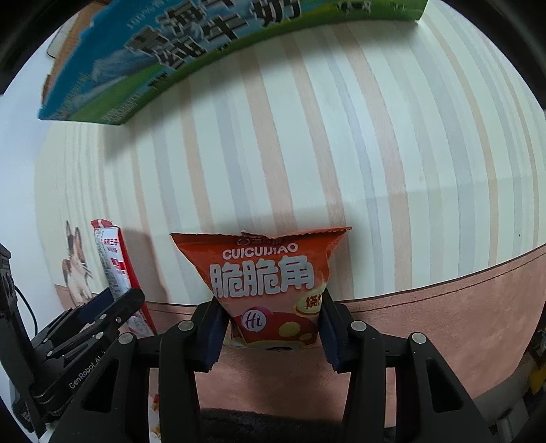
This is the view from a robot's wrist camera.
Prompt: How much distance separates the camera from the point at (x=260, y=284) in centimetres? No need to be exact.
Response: 9 centimeters

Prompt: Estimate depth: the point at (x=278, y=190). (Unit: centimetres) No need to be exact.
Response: 11 centimeters

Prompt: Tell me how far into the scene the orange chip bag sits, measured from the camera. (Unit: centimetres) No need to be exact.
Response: 9 centimeters

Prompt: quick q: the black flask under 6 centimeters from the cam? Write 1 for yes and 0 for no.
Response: not found

